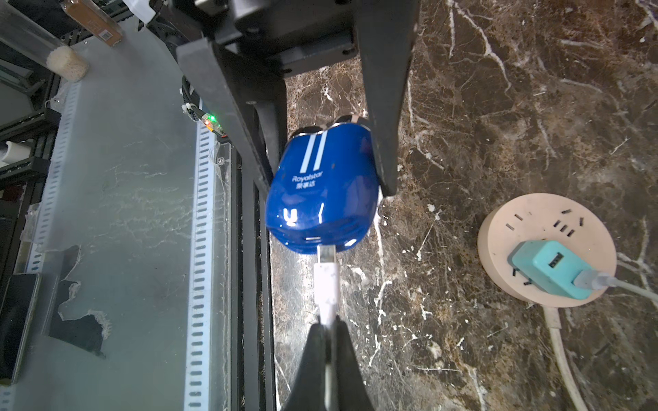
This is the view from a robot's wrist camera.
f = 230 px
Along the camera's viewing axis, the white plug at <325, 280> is 0.09 metres out.
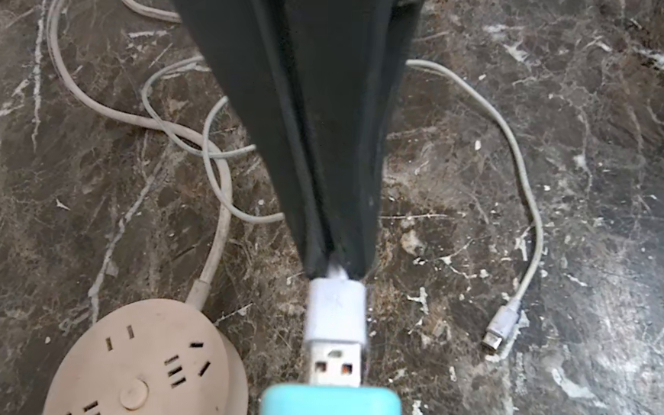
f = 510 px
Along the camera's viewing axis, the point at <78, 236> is 0.35 metres out.
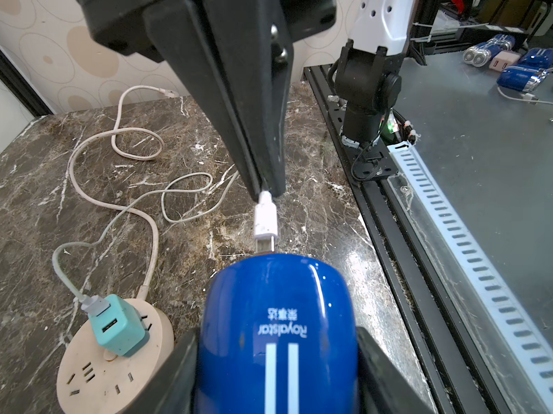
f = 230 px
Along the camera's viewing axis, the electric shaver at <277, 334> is 0.07 metres out.
